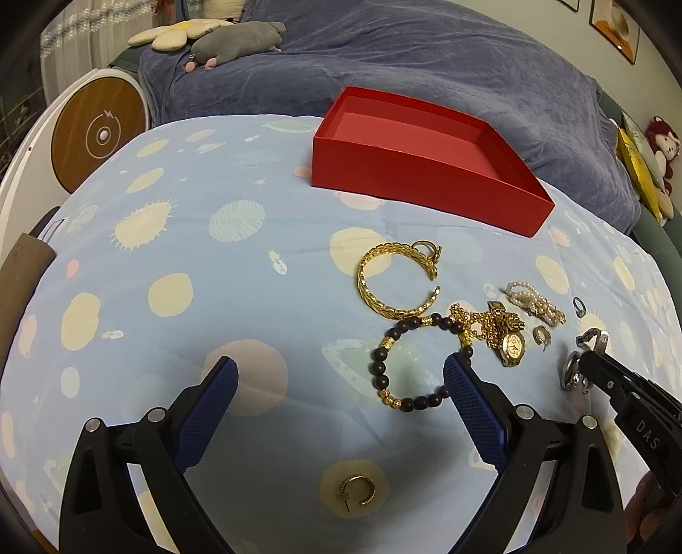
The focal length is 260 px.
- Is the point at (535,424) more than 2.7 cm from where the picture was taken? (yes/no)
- yes
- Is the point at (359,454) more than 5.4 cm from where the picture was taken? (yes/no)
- yes
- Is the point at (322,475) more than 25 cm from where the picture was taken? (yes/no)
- no
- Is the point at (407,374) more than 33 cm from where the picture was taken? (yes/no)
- no
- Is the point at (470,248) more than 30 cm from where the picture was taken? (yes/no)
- no
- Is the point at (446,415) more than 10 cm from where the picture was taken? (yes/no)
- yes
